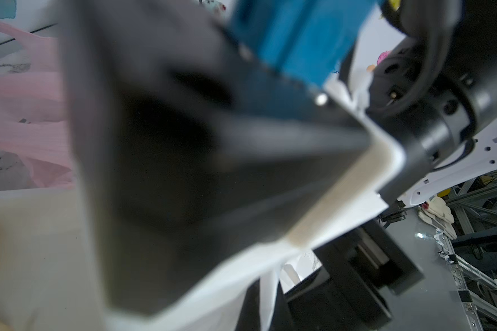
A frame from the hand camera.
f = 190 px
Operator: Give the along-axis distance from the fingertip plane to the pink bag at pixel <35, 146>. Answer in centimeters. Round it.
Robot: 8
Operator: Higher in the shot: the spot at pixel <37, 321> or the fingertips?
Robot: the fingertips
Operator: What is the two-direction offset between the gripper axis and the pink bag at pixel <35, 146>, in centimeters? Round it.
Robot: left: 18, up: 4
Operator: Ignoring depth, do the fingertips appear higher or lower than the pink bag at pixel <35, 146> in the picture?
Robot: lower
